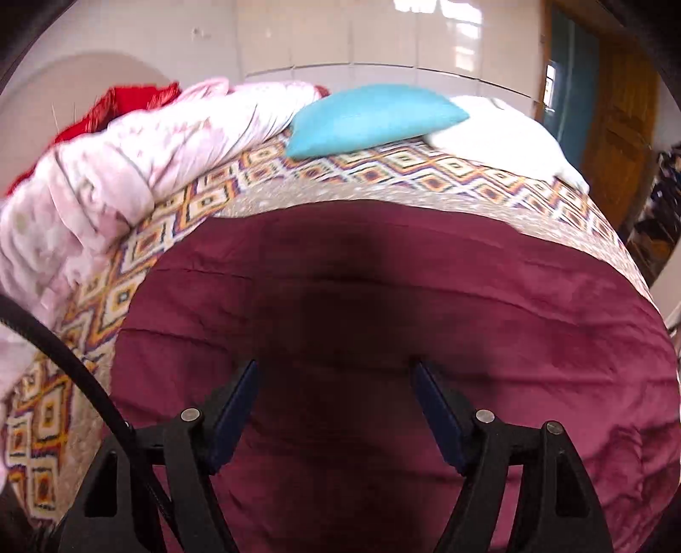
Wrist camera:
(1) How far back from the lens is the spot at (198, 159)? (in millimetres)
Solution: About 469mm.
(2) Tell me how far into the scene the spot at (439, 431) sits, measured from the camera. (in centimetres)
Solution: 7.9cm, roughly.
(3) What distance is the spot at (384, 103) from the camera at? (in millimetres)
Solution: The spot at (384, 103) sits about 462mm away.
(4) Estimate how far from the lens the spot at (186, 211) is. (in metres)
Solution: It's 0.432m away.
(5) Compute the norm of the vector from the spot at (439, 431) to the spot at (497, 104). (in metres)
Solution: The distance is about 0.752m.
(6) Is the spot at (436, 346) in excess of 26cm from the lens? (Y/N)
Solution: N.
